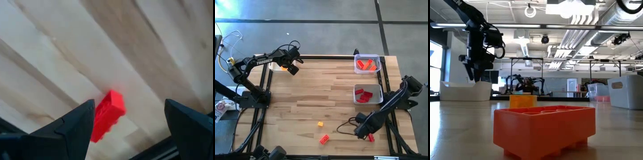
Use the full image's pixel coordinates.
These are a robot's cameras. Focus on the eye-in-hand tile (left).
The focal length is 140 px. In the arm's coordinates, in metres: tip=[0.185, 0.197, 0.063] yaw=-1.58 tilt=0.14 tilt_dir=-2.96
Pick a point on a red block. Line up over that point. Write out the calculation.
Red block: at (107, 115)
Spot straight below the gripper: (124, 66)
Gap right in the picture ≈ -0.022 m
Gap up in the picture ≈ -0.048 m
Picture right, in the arm's axes = (cos(yaw), sin(yaw)) = (cos(-1.58), sin(-1.58)) = (-0.009, -1.000)
Picture up, in the arm's axes = (-sin(yaw), cos(yaw)) = (1.000, -0.009)
Move = gap right × picture right + gap up × picture up = -0.022 × (-0.009, -1.000) + (-0.048) × (1.000, -0.009) = (-0.048, 0.022) m
Target = tip + move = (0.185, 0.197) + (-0.048, 0.022) = (0.137, 0.219) m
Length of the move = √((-0.048)² + 0.022²) = 0.053 m
Lined up before the move (within 0.02 m)? 0.053 ≥ 0.02, so no
